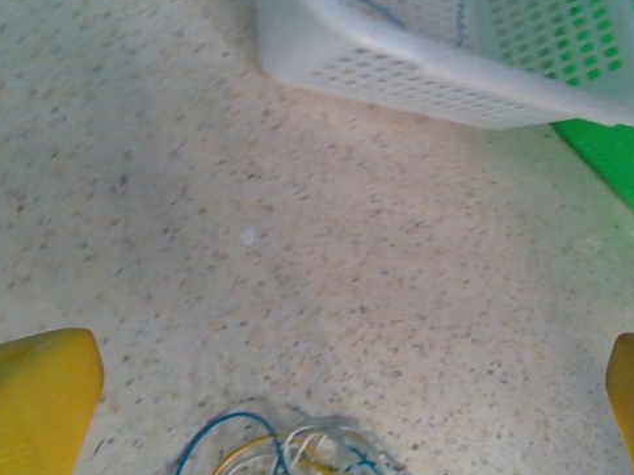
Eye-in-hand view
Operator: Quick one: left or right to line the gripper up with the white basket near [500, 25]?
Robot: right
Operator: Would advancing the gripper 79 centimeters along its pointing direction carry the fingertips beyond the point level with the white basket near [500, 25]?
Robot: yes
